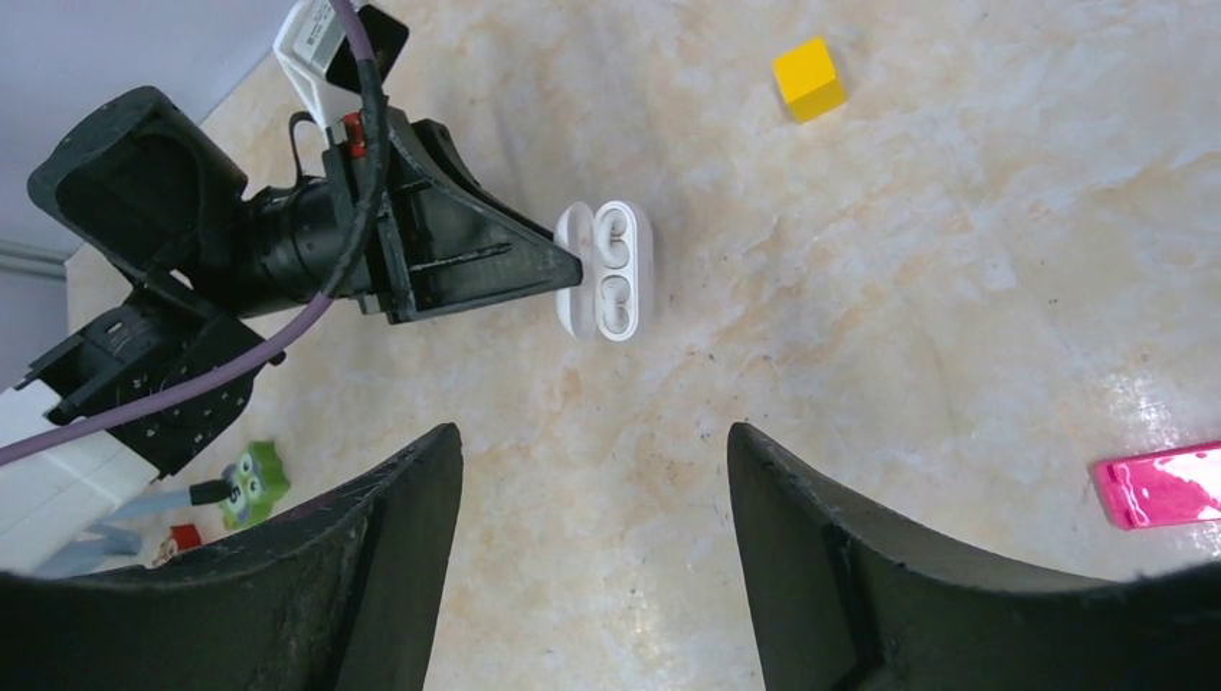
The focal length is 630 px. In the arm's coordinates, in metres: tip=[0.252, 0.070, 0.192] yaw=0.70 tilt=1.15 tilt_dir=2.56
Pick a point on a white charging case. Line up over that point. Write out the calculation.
White charging case: at (604, 305)
Spot straight below the gripper: (799, 453)
Error right in the picture ~ -0.076 m
Error up in the picture ~ 0.071 m
Picture right, in the arm's axes = (cos(yaw), sin(yaw)) = (cos(0.70), sin(0.70)) = (0.765, 0.644)
Picture up, in the arm's axes = (-sin(yaw), cos(yaw)) = (-0.644, 0.765)
Move = error right * picture right + error up * picture up = -0.076 * (0.765, 0.644) + 0.071 * (-0.644, 0.765) = (-0.104, 0.005) m
Goal = tip + move = (0.252, 0.070) + (-0.104, 0.005) = (0.148, 0.075) m
Distance to move = sqrt((-0.104)**2 + 0.005**2) = 0.104 m
Lined up already (within 0.02 m)? 0.104 >= 0.02, so no
